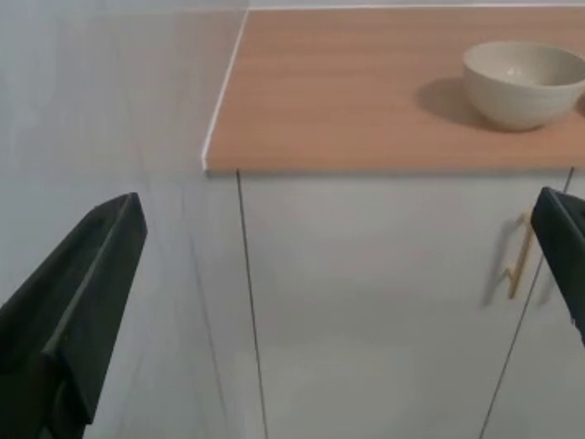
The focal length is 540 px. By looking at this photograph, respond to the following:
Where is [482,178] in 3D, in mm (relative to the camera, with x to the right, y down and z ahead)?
(211, -46, 589)

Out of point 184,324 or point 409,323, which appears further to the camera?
point 409,323

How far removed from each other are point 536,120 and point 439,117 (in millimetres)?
107

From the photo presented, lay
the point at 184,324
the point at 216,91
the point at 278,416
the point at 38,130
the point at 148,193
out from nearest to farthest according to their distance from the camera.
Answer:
1. the point at 38,130
2. the point at 148,193
3. the point at 184,324
4. the point at 216,91
5. the point at 278,416

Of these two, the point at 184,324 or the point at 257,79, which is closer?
the point at 184,324

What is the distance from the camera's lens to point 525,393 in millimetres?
859

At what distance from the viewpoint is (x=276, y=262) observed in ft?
2.19

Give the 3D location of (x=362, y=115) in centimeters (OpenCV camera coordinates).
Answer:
(8.3, -12.3, 63.5)

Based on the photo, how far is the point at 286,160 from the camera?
56.1 centimetres

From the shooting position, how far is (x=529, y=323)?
755mm

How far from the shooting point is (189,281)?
49.1cm

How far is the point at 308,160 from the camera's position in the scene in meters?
0.56

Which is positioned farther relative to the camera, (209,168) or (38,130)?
(209,168)

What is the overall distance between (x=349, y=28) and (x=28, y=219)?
784 millimetres

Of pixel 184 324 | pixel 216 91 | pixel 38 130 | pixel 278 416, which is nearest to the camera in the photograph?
pixel 38 130

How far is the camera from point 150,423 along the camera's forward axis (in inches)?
15.13

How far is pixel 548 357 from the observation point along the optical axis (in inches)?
31.63

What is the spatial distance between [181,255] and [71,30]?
241 millimetres

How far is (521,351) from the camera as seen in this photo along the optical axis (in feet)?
2.60

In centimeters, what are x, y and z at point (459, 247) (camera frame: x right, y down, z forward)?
(20.8, 3.5, 65.9)

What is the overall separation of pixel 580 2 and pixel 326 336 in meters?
0.81

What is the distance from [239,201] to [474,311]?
14.71 inches

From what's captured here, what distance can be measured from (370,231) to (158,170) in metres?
0.31
